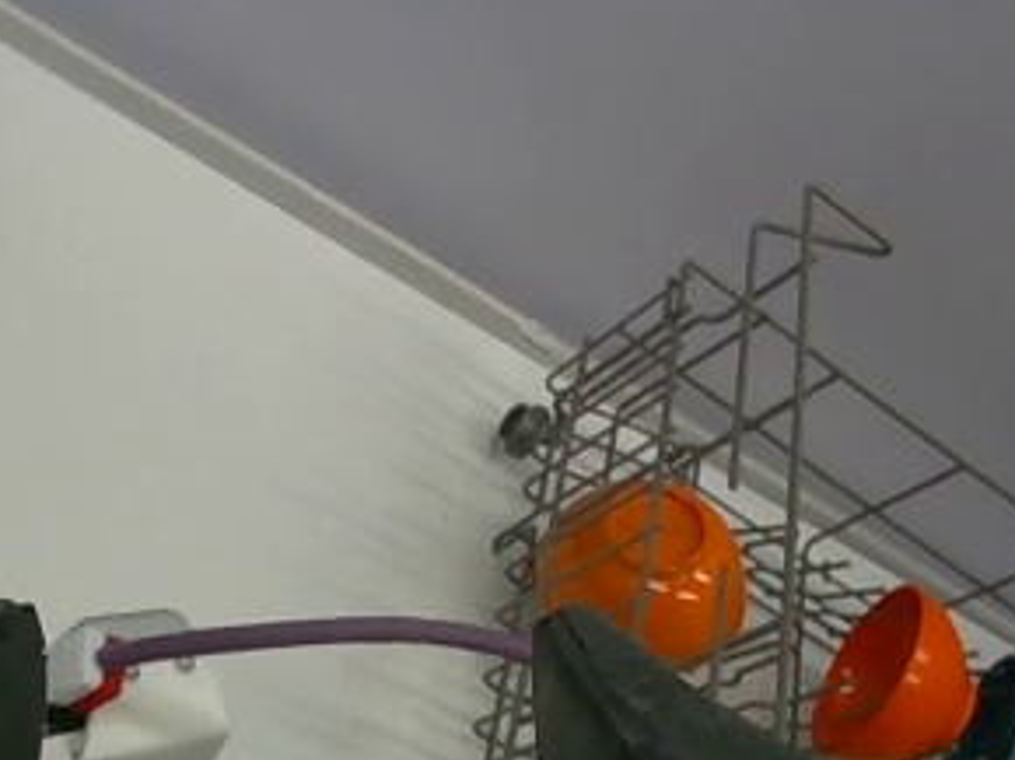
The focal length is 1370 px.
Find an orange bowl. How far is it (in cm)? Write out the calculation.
Location: (673, 583)
Endpoints: (557, 520), (742, 602)
Size in the image = √((742 - 557)² + (602 - 520)²) = 202 px
Actual size ≈ 10.5 cm
Distance from the camera = focal length · actual size / size in the image = 1370 · 10.5 / 202 = 71.2 cm
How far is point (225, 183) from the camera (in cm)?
80.2
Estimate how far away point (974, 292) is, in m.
0.818
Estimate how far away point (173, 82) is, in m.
0.806
